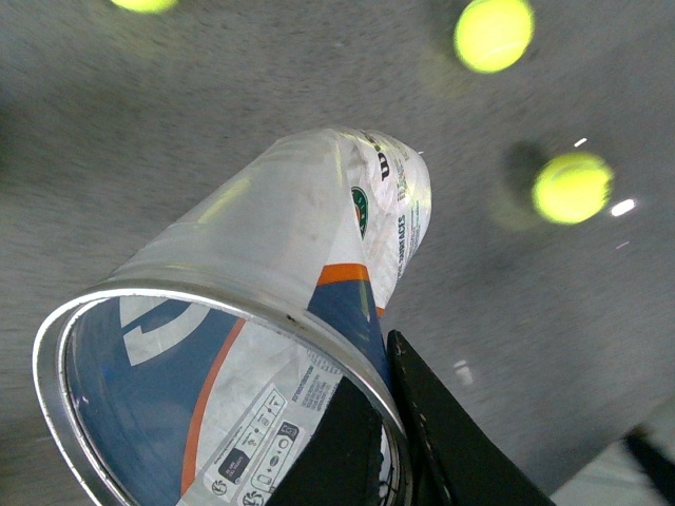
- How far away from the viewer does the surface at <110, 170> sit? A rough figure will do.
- 301 mm
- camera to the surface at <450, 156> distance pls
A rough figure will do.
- 402 mm
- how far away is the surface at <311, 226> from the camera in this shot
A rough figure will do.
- 92 mm
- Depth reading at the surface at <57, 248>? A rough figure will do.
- 288 mm
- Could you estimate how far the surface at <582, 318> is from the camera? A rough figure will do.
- 461 mm
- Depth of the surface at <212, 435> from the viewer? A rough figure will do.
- 114 mm
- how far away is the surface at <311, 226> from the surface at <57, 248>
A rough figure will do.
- 271 mm
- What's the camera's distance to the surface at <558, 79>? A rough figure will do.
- 457 mm
